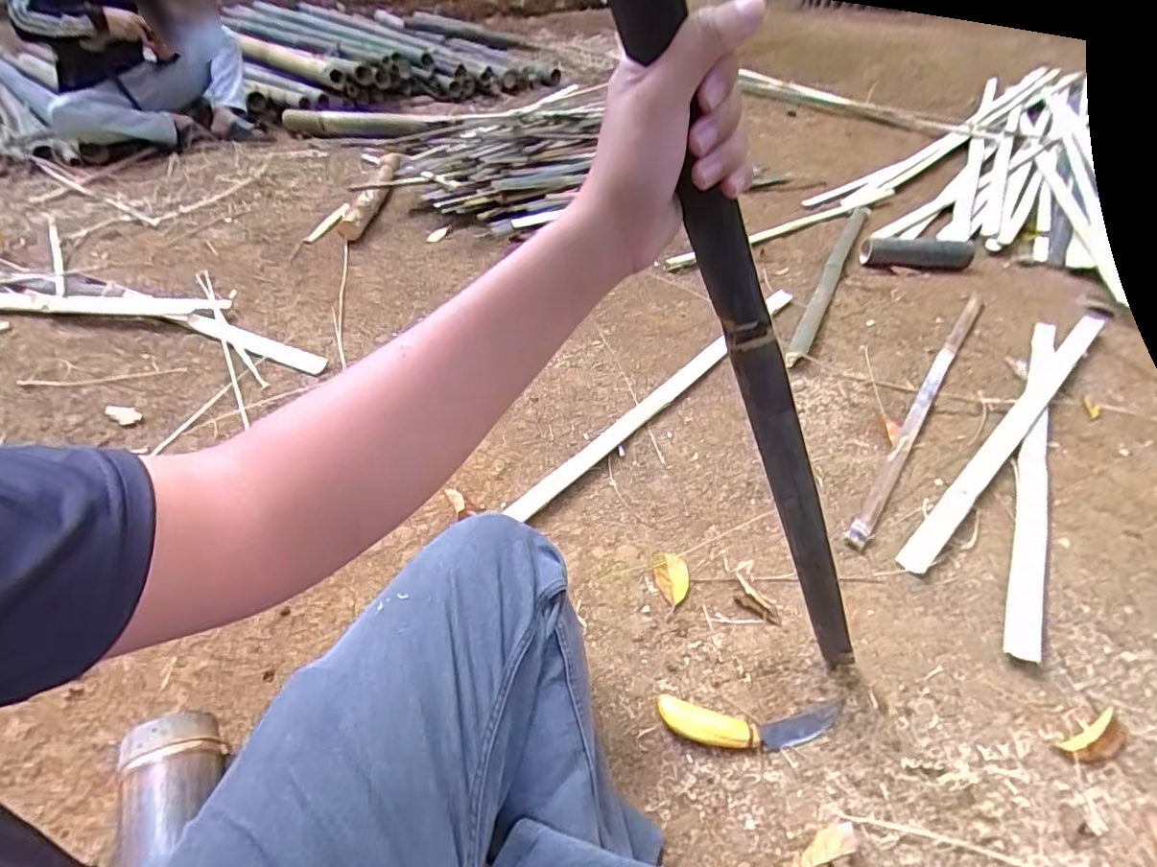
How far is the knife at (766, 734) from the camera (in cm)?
63.5
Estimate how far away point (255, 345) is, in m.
1.169
